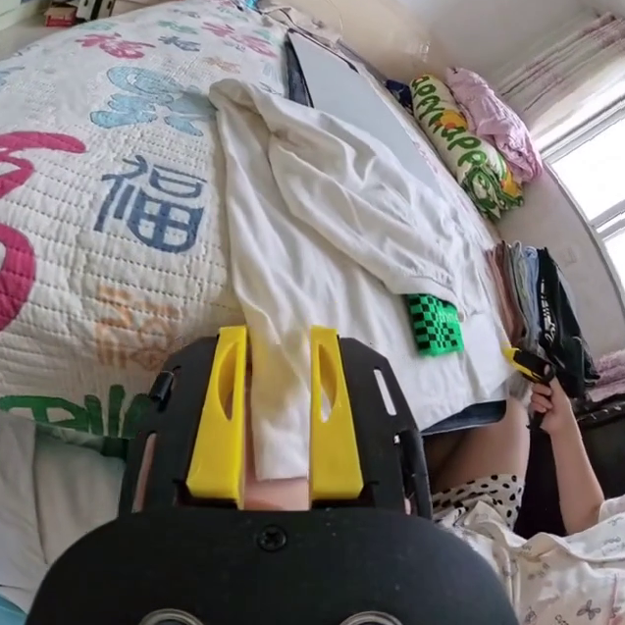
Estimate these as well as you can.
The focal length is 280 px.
the spot at column 473, row 470 z-depth = 55.8cm
distance from camera to the spot at column 379, row 166 = 37.2cm
the spot at column 103, row 351 compared to the spot at column 468, row 325, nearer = the spot at column 103, row 351
distance from the spot at column 103, row 351 to the spot at column 379, row 166 = 41.0cm
the spot at column 295, row 119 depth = 31.2cm
nearest pick (the spot at column 216, row 109, the spot at column 491, row 481) = the spot at column 216, row 109
